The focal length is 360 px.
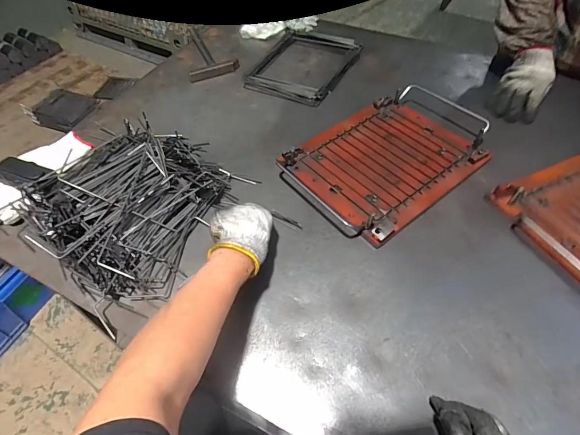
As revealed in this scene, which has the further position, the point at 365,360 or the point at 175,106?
the point at 175,106

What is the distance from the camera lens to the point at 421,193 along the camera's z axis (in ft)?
1.988

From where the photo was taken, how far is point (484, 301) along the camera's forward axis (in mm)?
503

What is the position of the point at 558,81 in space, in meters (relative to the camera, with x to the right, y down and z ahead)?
(0.549, -0.281, 0.771)

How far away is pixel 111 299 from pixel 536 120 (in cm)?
83.1

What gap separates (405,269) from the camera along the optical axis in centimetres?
52.4

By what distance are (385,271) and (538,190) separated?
30.7cm

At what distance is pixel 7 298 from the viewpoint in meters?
1.046

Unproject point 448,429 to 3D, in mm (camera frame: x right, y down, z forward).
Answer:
(161, 216, 374)

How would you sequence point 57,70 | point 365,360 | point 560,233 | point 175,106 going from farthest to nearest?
point 57,70
point 175,106
point 560,233
point 365,360

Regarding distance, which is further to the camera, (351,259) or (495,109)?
(495,109)

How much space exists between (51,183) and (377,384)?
0.585 meters

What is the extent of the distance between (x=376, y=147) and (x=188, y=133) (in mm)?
365

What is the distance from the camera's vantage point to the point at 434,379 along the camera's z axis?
441 millimetres

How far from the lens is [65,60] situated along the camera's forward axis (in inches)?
75.56

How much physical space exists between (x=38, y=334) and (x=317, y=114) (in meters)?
1.173

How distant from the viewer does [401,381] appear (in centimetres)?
44.1

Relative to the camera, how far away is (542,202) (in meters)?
0.598

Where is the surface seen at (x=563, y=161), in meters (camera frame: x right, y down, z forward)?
(0.475, -0.097, 0.656)

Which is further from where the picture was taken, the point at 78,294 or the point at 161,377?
the point at 78,294

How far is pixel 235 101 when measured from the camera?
77.4 centimetres

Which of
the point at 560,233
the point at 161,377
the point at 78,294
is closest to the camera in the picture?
the point at 161,377

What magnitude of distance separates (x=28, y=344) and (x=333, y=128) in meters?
1.209
